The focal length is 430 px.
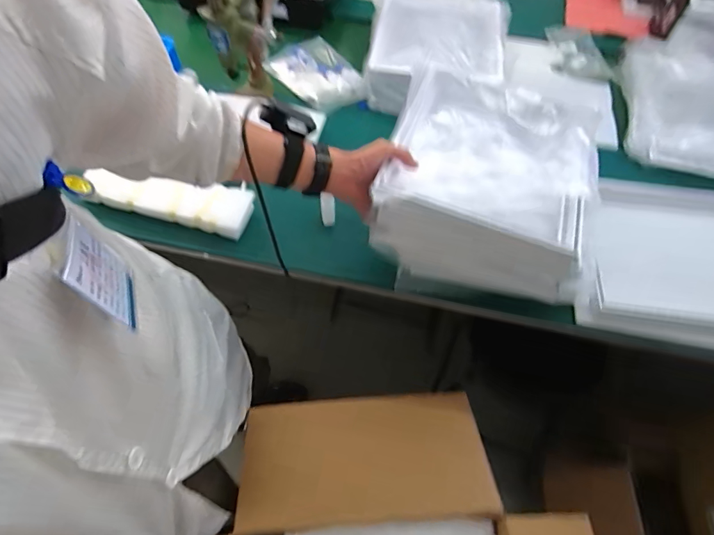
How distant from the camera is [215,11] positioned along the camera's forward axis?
71.8 centimetres

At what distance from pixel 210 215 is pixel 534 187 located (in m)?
0.519

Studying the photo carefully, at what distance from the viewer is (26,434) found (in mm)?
240

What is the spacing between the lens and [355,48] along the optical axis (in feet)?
3.499

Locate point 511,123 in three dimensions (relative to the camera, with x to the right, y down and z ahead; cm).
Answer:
(23.4, -21.8, 64.4)

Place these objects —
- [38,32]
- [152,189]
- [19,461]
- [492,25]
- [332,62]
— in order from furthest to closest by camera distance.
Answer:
1. [332,62]
2. [492,25]
3. [152,189]
4. [19,461]
5. [38,32]

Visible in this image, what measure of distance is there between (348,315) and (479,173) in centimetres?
79.9

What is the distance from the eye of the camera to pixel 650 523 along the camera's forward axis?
3.279ft

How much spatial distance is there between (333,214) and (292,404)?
352 millimetres

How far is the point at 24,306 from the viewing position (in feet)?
0.794

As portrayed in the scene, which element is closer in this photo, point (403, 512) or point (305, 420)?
point (403, 512)

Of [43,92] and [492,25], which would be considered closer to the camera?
[43,92]

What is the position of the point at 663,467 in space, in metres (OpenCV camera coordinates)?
(0.648, 0.423, 0.902)

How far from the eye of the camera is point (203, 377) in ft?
1.718

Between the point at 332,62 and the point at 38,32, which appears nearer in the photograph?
the point at 38,32

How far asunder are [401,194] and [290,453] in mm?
473

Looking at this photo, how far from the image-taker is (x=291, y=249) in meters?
0.761

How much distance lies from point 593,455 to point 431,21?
3.528ft

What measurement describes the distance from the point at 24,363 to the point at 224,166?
0.958 feet

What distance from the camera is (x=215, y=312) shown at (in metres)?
0.642

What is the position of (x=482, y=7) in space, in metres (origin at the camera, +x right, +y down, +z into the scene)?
(0.276, -0.572, 0.935)

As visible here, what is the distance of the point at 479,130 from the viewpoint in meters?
0.635

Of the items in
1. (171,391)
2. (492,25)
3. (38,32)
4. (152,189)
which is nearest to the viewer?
(38,32)
